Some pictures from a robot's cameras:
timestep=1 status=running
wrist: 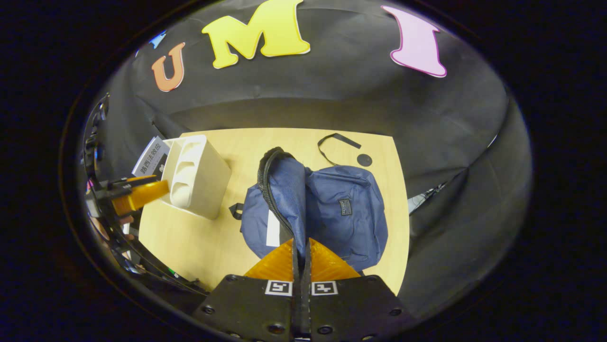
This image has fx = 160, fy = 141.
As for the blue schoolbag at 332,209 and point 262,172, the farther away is the blue schoolbag at 332,209.
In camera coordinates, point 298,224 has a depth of 13.6 cm.
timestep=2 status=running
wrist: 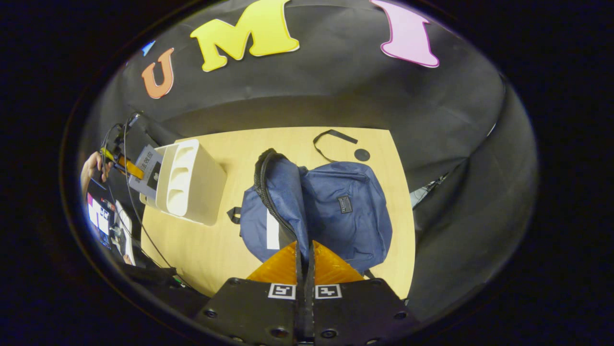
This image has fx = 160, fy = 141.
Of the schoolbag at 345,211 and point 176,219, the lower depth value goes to the schoolbag at 345,211.
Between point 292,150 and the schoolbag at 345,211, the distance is 31.1 cm.
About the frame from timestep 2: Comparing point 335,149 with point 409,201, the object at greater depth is point 335,149.
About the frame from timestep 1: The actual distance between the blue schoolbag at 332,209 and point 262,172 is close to 29.8 cm.
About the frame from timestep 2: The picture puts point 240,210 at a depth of 46.5 cm.
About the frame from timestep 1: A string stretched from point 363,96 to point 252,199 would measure 50.1 cm.
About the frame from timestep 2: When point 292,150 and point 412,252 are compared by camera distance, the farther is point 292,150.
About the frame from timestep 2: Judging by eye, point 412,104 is 36.9 cm from the camera.
